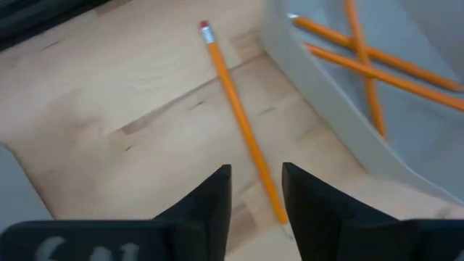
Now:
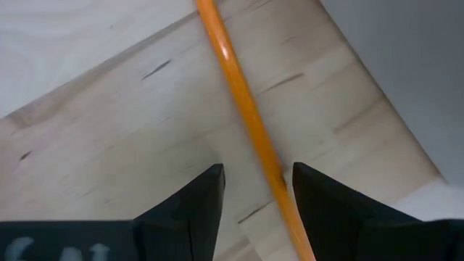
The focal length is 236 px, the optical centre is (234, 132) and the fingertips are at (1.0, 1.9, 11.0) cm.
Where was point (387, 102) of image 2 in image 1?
[324, 123]
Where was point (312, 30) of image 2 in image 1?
[278, 85]
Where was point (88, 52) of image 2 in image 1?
[164, 96]
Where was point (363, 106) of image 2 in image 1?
[310, 125]
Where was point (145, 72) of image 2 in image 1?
[190, 107]
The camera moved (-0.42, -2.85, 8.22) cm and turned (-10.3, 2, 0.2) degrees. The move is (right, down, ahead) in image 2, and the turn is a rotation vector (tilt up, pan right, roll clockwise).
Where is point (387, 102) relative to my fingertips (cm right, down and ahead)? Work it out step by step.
In image 1: (324, 123)
Lens distortion: small
Corrected for the turn = (324, 123) rotated by (10.3, -2, -0.2) degrees = (317, 80)
Disparity in x = 317 - 387 = -70 px
Pixels from centre = 317 - 234 = 83 px
Depth = (focal length · move right - pixels from centre · move ahead) / disparity = (236 · (-0.42) - 83 · 8.22) / (-70) = (-99.12 - 682.26) / (-70) = -781.38 / (-70) = 11.2 cm
Right of the camera ≈ 7.4 cm
Down from the camera ≈ -1.5 cm
From the fingertips = (right, down, depth) - fingertips = (7.4, -1.5, 11.2) - (1.0, 1.9, 11.0) = (6.4, -3.4, 0.2) cm
Would the fingertips close on that exact spot? no
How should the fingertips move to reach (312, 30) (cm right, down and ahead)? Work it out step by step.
In image 1: (278, 85)
Lens distortion: small
Corrected for the turn = (278, 85) rotated by (10.3, -2, -0.2) degrees = (271, 39)
Disparity in x = 271 - 312 = -41 px
Pixels from centre = 271 - 234 = 37 px
Depth = (focal length · move right - pixels from centre · move ahead) / disparity = (236 · (-0.42) - 37 · 8.22) / (-41) = (-99.12 - 304.14) / (-41) = -403.26 / (-41) = 9.8 cm
Right of the camera = (x - centre x) · depth / focal length = (312 - 234) · 9.8 / 236 = 3.2 cm
Down from the camera = (y - centre y) · depth / focal length = (30 - 132) · 9.8 / 236 = -4.2 cm
From the fingertips = (right, down, depth) - fingertips = (3.2, -4.2, 9.8) - (1.0, 1.9, 11.0) = (2.2, -6.1, -1.2) cm
Would the fingertips close on that exact spot? no
